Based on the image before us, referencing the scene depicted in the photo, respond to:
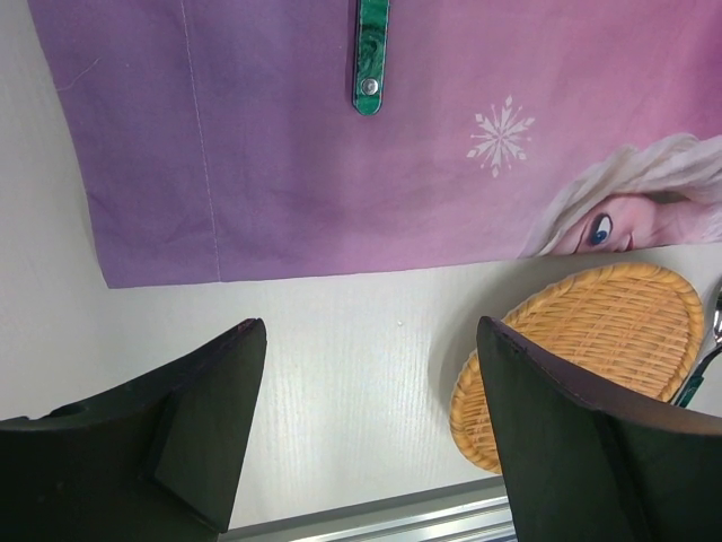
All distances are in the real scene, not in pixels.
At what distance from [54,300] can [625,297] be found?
12.11 inches

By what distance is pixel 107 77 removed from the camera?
161 mm

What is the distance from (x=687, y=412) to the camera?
0.235 feet

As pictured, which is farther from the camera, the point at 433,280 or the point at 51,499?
the point at 433,280

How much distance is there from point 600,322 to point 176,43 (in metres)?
0.274

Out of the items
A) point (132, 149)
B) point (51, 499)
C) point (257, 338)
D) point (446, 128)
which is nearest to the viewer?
point (51, 499)

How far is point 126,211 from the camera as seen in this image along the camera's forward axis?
0.185 meters

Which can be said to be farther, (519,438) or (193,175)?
(193,175)

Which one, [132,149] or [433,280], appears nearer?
[132,149]

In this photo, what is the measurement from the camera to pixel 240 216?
197 millimetres

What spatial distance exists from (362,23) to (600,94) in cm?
12.0

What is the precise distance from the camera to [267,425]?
27.1 centimetres

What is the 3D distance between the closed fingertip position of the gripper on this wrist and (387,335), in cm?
10.8

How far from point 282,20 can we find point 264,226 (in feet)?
0.275

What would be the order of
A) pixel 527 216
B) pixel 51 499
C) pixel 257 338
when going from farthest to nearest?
pixel 527 216
pixel 257 338
pixel 51 499

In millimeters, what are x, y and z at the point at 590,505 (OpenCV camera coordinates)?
(37, 38, 71)

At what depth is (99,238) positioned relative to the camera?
187 millimetres

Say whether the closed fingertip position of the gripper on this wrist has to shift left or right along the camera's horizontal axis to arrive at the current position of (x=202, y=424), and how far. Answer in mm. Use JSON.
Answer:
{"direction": "left", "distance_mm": 37}

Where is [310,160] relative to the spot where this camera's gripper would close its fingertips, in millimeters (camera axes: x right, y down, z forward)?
(-25, -68, 43)

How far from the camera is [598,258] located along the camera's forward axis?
0.261 meters

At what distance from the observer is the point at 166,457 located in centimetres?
7.9

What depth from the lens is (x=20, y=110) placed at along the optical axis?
0.161 metres

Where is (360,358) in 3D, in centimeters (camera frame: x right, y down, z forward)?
(-0.4, 5.1, 26.0)

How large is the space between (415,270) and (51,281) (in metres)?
0.173

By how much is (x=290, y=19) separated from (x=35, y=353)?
0.195m

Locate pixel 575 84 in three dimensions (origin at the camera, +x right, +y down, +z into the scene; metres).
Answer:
(0.097, -0.087, 0.202)

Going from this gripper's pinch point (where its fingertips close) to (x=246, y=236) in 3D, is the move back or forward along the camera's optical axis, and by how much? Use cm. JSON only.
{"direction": "forward", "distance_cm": 5.3}
